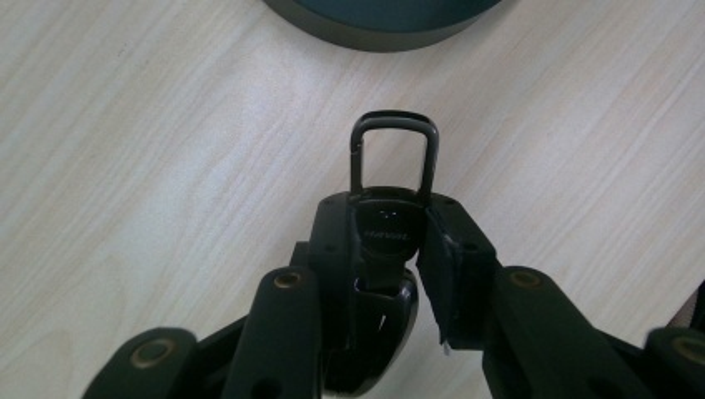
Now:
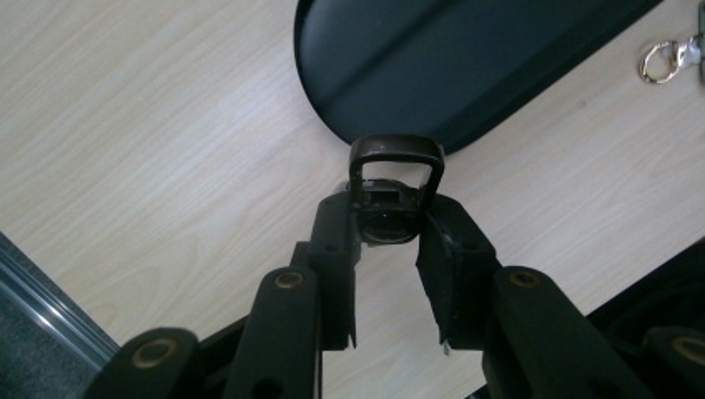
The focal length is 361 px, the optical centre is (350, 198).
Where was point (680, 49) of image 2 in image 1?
out of view
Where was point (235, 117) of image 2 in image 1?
[131, 40]
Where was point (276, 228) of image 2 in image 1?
[246, 210]
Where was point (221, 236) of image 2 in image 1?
[160, 247]
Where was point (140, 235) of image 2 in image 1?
[20, 279]
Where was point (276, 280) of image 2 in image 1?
on the gripper
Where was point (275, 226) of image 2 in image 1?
[243, 208]
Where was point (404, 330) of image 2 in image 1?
hidden
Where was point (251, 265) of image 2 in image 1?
[221, 281]
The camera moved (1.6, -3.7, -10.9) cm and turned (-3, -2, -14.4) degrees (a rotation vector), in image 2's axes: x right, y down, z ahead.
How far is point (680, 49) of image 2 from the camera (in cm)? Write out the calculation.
Same point in image 1: out of view, so can't triangulate
Estimated depth ≈ 25.9 cm
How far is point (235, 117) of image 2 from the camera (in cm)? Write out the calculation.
Same point in image 1: (131, 40)
Lens distortion: small
With the camera's turn undone = (131, 40) rotated by (3, 2, 14.4) degrees = (190, -29)
Parallax in y = -29 - 117 = -146 px
Pixels from centre = -29 - 198 = -227 px
Depth = (focal length × move down - pixels from centre × move ahead) / parallax = (361 × (-3.7) - (-227) × (-10.9)) / (-146) = (-1335.7 - 2474.3) / (-146) = -3810 / (-146) = 26.1 cm
